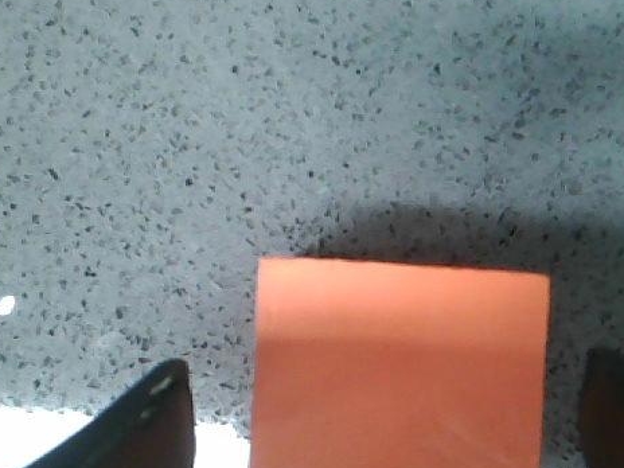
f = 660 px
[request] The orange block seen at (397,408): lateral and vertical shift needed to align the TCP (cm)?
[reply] Left: 0.1 cm and down: 1.0 cm.
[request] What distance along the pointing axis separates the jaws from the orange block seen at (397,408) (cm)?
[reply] Around 1.3 cm.
